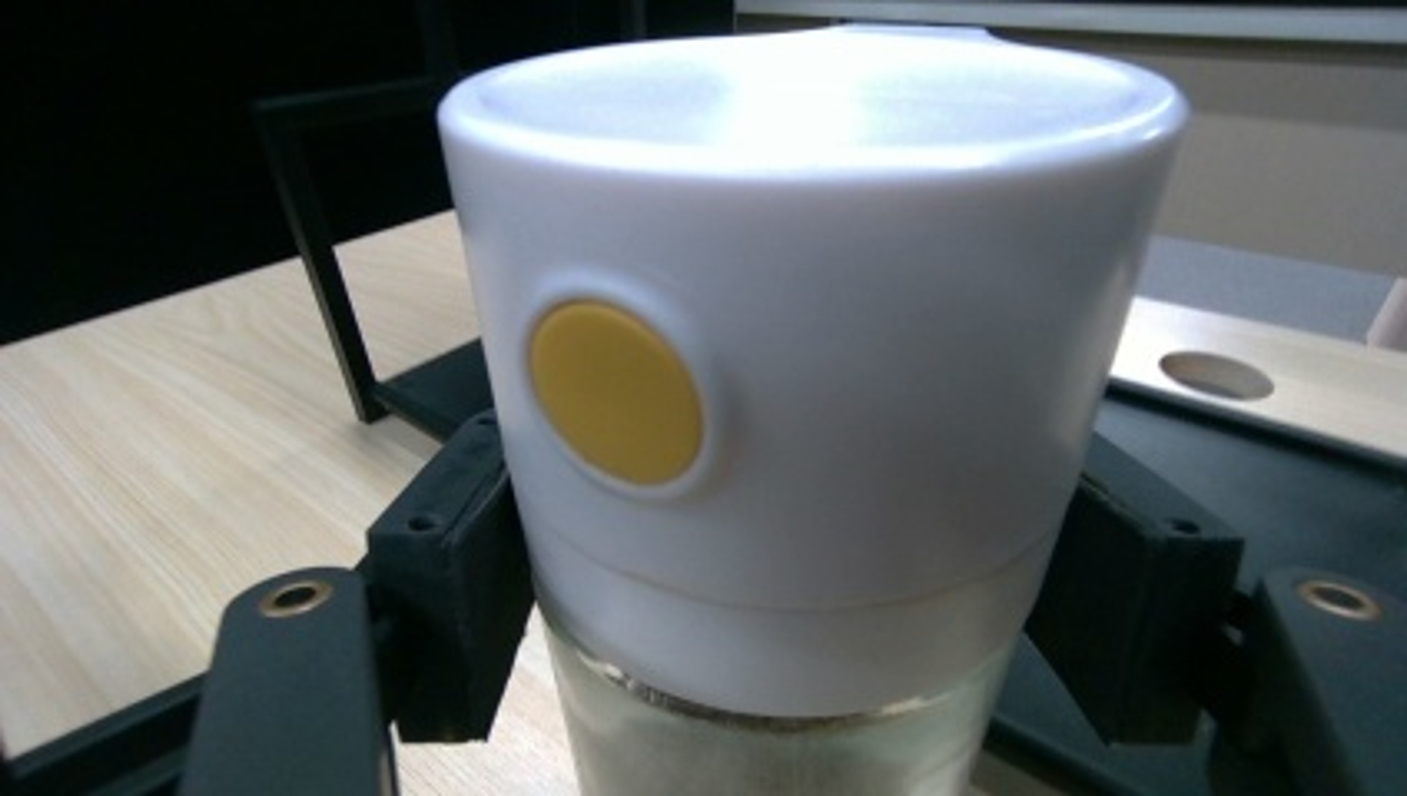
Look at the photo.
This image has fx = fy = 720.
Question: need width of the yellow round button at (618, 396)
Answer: Around 1.5 cm across.

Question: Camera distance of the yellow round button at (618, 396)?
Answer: 5.1 cm.

